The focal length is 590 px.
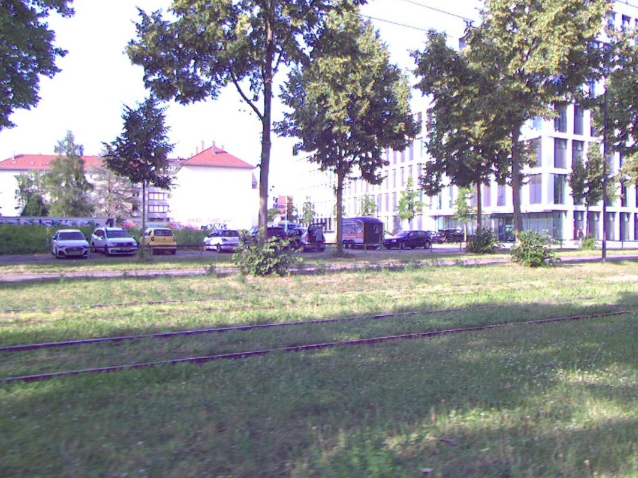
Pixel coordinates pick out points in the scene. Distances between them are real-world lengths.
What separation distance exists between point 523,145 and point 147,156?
21733mm

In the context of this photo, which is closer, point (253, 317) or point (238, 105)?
point (253, 317)

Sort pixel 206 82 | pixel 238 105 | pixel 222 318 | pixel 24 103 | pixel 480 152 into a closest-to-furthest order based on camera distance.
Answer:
pixel 222 318, pixel 206 82, pixel 238 105, pixel 24 103, pixel 480 152

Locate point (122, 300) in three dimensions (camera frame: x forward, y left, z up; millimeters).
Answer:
(9943, 3364, -1010)

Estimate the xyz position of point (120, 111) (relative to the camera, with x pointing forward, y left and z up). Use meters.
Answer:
(23.37, 8.06, 4.96)

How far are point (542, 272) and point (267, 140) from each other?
28.0 feet

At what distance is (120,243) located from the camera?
106 ft

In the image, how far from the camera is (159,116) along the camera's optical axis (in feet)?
76.6

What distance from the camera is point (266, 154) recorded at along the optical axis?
50.1ft

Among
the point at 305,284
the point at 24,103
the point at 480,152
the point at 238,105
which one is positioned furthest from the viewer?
the point at 480,152

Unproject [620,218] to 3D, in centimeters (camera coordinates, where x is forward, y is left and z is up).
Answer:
(6576, -3252, 223)

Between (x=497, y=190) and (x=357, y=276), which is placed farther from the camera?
(x=497, y=190)

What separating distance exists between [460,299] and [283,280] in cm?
452

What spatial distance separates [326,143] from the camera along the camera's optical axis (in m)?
28.9

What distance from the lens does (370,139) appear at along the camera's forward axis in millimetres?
31521

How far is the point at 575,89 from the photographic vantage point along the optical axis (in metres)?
21.2

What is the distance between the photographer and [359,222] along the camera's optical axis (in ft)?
141

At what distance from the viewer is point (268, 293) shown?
36.2ft

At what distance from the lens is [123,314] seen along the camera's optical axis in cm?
830

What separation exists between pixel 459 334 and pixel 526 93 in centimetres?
1457

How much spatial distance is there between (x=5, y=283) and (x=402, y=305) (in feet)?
27.0

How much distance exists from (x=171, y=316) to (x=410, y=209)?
6567cm

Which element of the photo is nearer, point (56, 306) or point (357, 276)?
point (56, 306)
